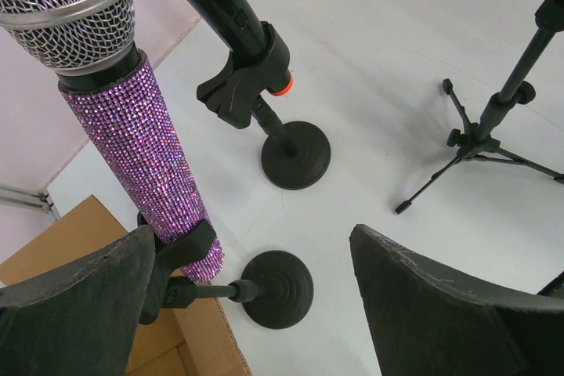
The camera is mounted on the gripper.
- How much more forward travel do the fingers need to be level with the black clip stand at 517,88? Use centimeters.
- roughly 16.2 cm
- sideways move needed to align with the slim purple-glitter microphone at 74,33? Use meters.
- left by 0.062 m
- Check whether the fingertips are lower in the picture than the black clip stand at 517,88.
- yes
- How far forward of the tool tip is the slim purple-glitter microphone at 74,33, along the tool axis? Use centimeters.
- roughly 3.5 cm
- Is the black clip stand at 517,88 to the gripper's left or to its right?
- right
